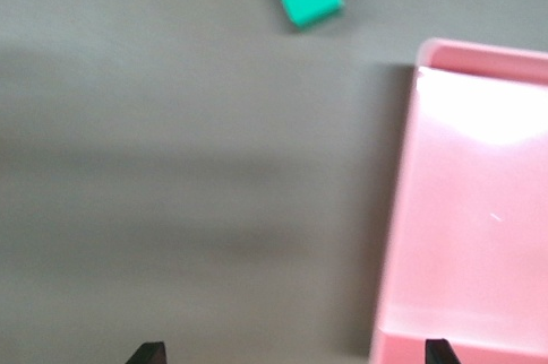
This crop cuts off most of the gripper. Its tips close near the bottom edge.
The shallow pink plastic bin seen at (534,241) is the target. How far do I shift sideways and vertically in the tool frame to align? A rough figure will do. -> Right 24cm, then down 4cm
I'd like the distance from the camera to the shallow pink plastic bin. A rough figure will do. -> About 48cm
